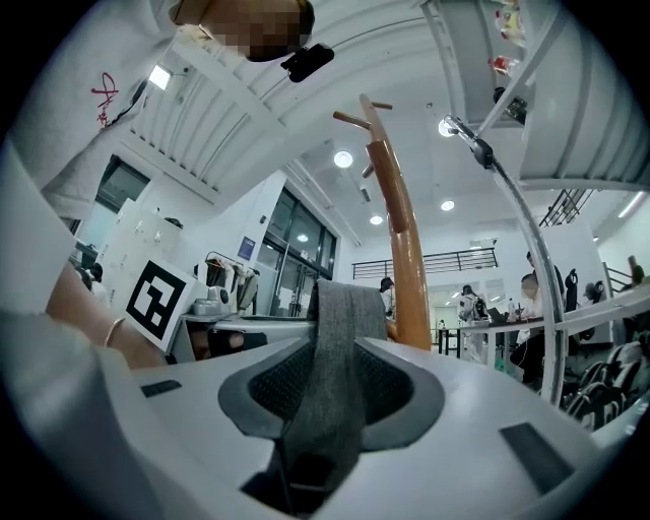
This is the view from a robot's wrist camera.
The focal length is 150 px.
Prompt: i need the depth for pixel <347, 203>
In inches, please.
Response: That's 196.9 inches.

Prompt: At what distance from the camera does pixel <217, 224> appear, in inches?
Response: Close to 96.7 inches.

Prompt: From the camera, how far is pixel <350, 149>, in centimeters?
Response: The camera is 332.1 centimeters from pixel <350, 149>.

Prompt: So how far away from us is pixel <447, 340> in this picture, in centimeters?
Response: Approximately 266.5 centimeters.

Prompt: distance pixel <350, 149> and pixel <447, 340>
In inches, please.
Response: Around 199.4 inches.

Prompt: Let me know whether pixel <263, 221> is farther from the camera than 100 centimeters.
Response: Yes.

